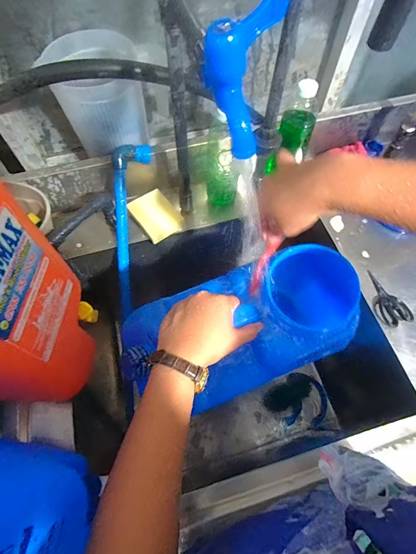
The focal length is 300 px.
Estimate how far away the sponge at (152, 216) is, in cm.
61.1
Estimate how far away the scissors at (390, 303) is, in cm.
55.1
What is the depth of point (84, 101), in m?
0.469
